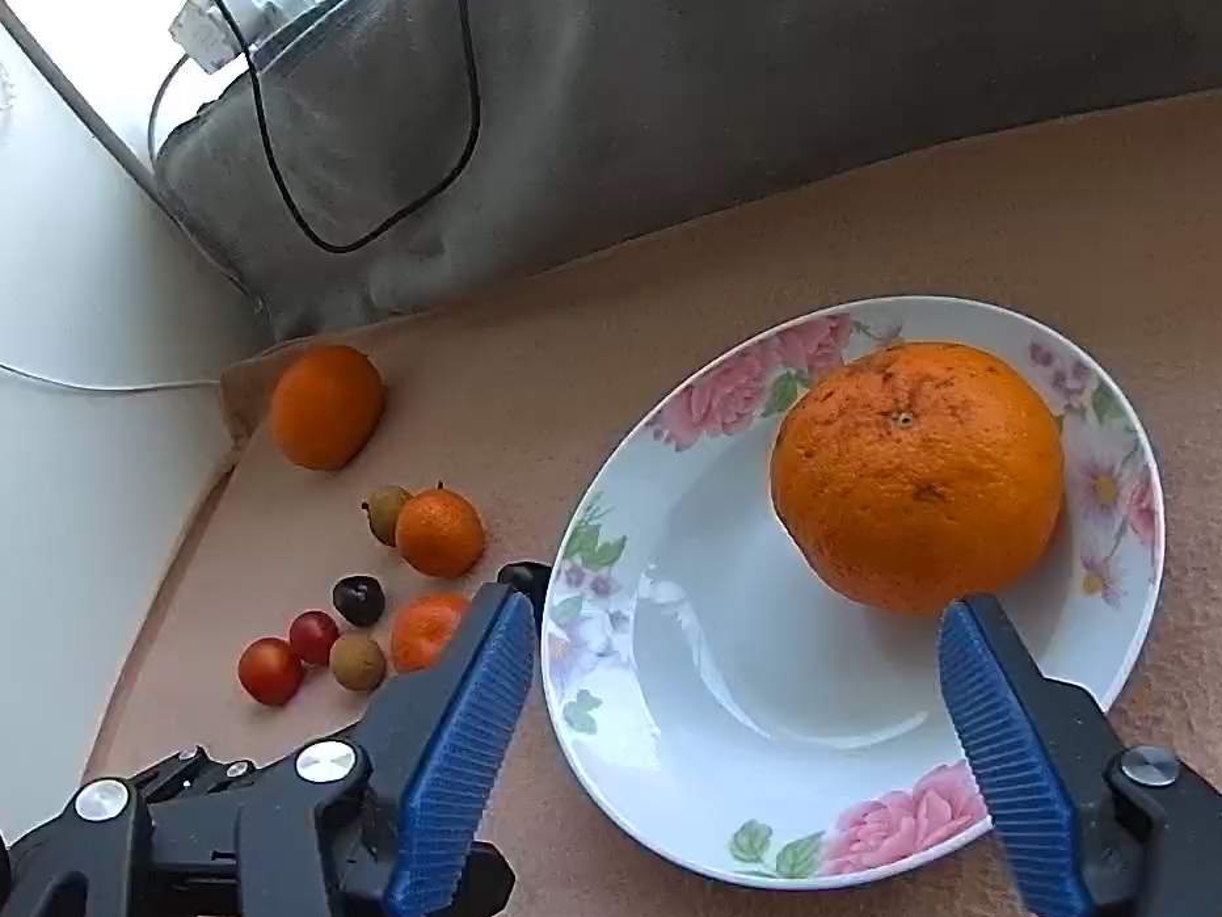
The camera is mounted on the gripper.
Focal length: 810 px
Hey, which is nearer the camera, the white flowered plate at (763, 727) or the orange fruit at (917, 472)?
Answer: the orange fruit
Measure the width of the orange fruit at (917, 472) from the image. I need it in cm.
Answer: 6.9 centimetres
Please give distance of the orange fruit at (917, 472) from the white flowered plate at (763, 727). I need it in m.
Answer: 0.087 metres
